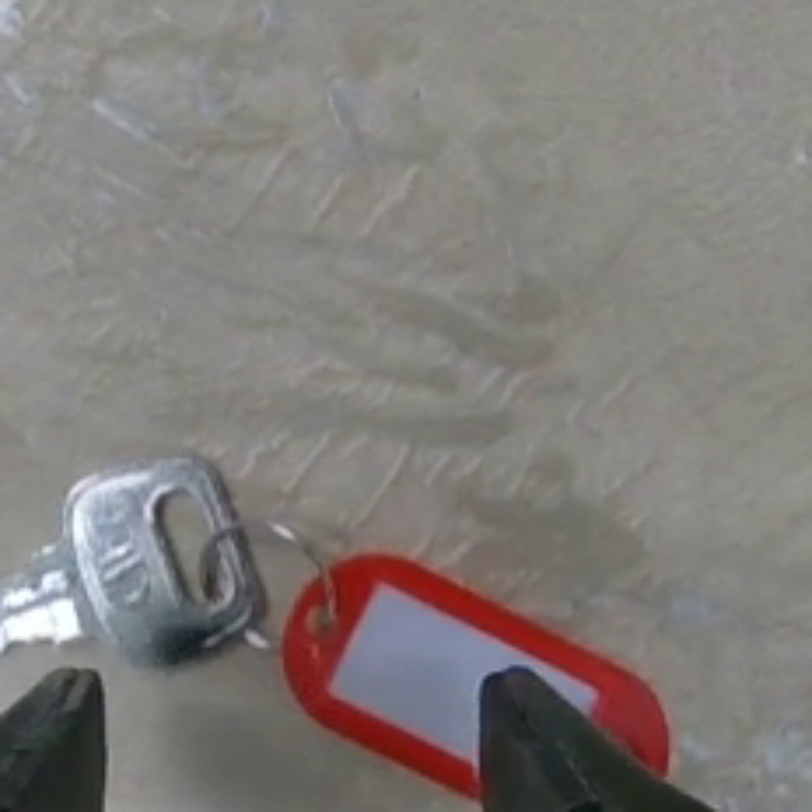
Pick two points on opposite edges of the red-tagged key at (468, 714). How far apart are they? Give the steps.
Physical span: about 2.1 cm
Endpoints: (436, 778), (516, 619)
Span in pixels = sqrt((516 - 436)^2 + (778 - 619)^2) = 178 px
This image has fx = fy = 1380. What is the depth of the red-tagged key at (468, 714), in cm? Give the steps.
Distance from the camera = focal length * physical span / span in pixels = 1380 * 2.1 / 178 = 16.3 cm
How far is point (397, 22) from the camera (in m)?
0.154
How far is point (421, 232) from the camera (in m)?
0.158
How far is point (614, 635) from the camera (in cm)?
16.5
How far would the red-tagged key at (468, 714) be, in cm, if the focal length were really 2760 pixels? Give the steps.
Distance from the camera = focal length * physical span / span in pixels = 2760 * 2.1 / 178 = 32.6 cm
